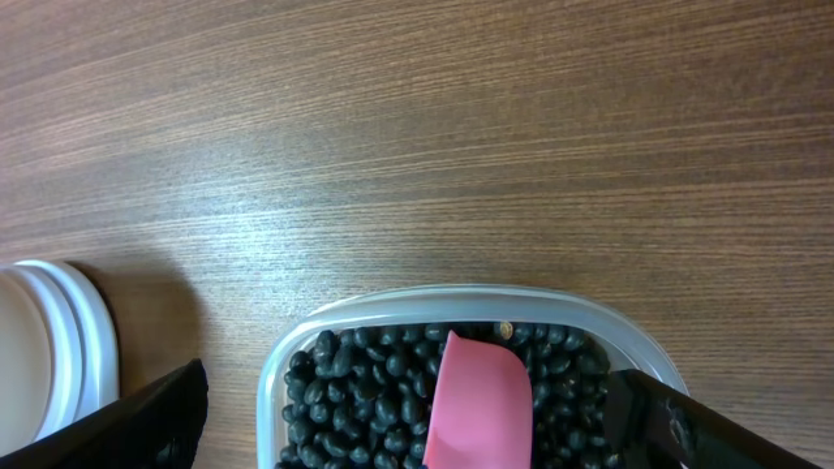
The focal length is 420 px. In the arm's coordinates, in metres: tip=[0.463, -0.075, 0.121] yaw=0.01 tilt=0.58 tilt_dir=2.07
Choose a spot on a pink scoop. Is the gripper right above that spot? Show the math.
Pink scoop: pixel (482, 408)
Going straight down, the gripper lands at: (465, 339)
Error right in the picture ~ 0.008 m
Error up in the picture ~ -0.020 m
Picture right, in the arm's axes = (cos(yaw), sin(yaw)) = (cos(0.01), sin(0.01)) = (1.000, 0.010)
Picture up, in the arm's axes = (-sin(yaw), cos(yaw)) = (-0.010, 1.000)
Move = error right * picture right + error up * picture up = 0.008 * (1.000, 0.010) + (-0.020) * (-0.010, 1.000) = (0.008, -0.020) m
Goal = tip + move = (0.463, -0.075) + (0.008, -0.020) = (0.471, -0.095) m
Distance to move = sqrt(0.008**2 + (-0.020)**2) = 0.022 m
Lined up (within 0.02 m)? 0.022 >= 0.02, so no
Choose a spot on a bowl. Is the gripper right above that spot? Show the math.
Bowl: pixel (435, 304)
Going straight down, the gripper lands at: (465, 339)
Error right in the picture ~ -0.010 m
Error up in the picture ~ 0.013 m
Picture right, in the arm's axes = (cos(yaw), sin(yaw)) = (cos(0.01), sin(0.01)) = (1.000, 0.010)
Picture up, in the arm's axes = (-sin(yaw), cos(yaw)) = (-0.010, 1.000)
Move = error right * picture right + error up * picture up = -0.010 * (1.000, 0.010) + 0.013 * (-0.010, 1.000) = (-0.010, 0.013) m
Goal = tip + move = (0.463, -0.075) + (-0.010, 0.013) = (0.453, -0.062) m
Distance to move = sqrt((-0.010)**2 + 0.013**2) = 0.016 m
Lined up (within 0.02 m)? 0.016 < 0.02, so yes
